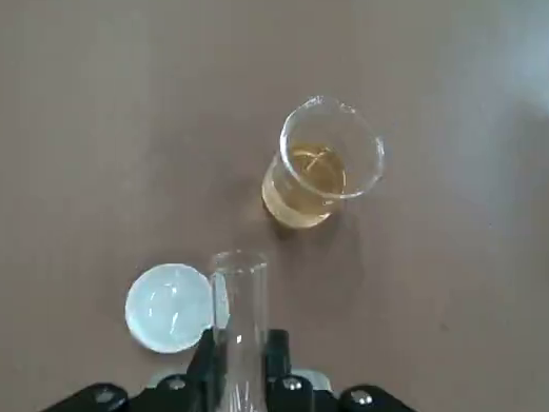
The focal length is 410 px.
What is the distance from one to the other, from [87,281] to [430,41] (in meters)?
0.448

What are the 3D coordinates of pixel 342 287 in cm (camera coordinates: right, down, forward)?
(6.2, 7.3, 36.8)

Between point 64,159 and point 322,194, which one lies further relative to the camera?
point 64,159

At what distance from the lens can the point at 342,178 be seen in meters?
0.354

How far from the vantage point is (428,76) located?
467 mm

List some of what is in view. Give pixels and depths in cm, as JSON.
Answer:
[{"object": "white dish", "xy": [169, 308], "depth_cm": 31.0}, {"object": "test tube", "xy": [239, 299], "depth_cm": 15.6}]

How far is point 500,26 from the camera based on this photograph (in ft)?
1.701

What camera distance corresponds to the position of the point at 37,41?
37.6 centimetres

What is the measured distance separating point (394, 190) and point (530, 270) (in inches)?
6.46

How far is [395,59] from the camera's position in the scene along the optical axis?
464 mm

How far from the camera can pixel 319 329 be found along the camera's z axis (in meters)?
0.351

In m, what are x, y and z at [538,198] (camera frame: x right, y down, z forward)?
(0.289, -0.008, 0.448)

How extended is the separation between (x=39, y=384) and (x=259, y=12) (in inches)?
15.88

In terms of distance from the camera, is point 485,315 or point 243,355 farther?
point 485,315

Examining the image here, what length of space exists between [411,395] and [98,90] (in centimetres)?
39.2

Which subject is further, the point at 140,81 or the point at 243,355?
the point at 140,81

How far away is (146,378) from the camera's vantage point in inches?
12.20

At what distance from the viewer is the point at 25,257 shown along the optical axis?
317mm
